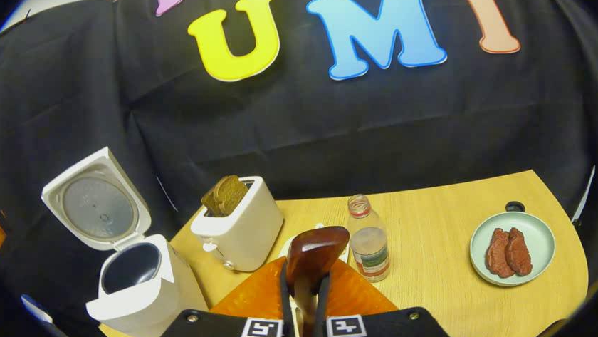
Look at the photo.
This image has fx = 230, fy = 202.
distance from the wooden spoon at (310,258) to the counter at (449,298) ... 365mm
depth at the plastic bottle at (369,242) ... 312mm
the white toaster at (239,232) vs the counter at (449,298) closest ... The counter
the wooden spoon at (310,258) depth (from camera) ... 97mm
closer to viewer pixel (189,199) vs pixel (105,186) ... Pixel (105,186)
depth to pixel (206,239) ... 437mm
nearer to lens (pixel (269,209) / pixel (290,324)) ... Pixel (290,324)
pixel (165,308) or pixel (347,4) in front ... Pixel (165,308)
